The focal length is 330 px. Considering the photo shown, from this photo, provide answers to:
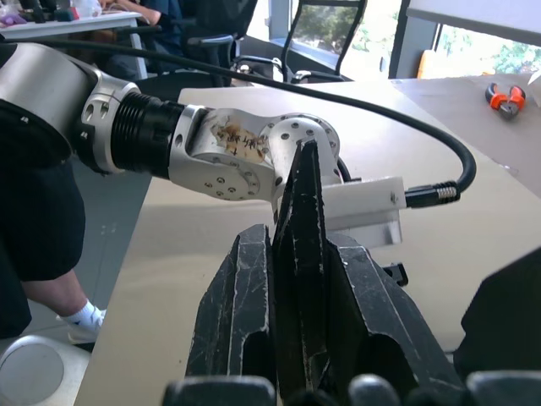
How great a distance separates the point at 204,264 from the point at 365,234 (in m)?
0.164

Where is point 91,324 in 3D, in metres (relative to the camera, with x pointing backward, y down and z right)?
(-0.966, 0.364, -0.540)

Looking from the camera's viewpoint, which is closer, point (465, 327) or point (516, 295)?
point (516, 295)

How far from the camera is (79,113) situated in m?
0.221

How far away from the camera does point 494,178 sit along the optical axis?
14.17 inches

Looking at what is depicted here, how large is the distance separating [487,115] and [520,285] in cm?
50.6

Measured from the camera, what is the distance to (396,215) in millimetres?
134

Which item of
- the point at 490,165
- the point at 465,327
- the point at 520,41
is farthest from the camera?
the point at 520,41

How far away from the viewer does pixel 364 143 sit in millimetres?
424

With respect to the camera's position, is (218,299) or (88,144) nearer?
(218,299)

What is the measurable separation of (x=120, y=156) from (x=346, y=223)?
17.2cm

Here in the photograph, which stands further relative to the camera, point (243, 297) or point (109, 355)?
point (109, 355)

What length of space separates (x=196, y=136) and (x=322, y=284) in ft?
0.577

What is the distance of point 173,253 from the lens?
0.275 meters

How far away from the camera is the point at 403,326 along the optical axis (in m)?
0.060

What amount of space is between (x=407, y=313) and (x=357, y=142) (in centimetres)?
38.7

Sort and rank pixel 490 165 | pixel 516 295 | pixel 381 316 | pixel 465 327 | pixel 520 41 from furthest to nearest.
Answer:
1. pixel 520 41
2. pixel 490 165
3. pixel 465 327
4. pixel 516 295
5. pixel 381 316

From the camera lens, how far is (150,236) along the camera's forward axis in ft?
0.960

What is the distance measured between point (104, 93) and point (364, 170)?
10.52 inches

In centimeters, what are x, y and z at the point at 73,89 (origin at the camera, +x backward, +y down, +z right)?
(-21.4, -7.3, -13.2)

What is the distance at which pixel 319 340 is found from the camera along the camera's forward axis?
7.7 centimetres

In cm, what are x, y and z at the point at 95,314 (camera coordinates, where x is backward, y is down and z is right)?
(-96.9, 33.5, -53.1)

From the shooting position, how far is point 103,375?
19.3cm
